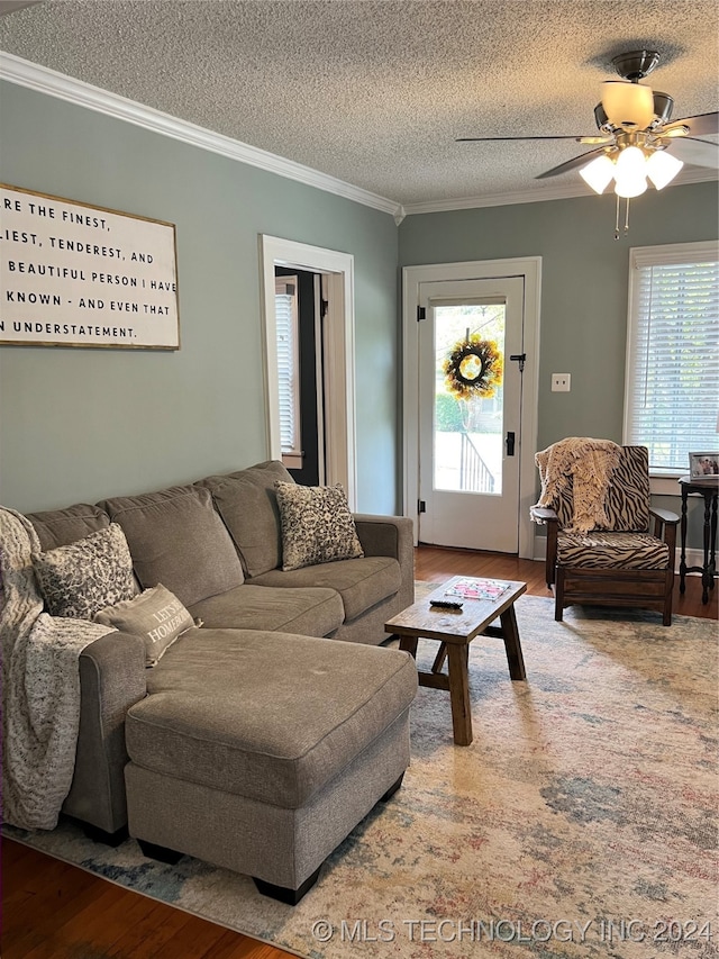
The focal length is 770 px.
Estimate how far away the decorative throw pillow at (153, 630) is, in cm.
259.6
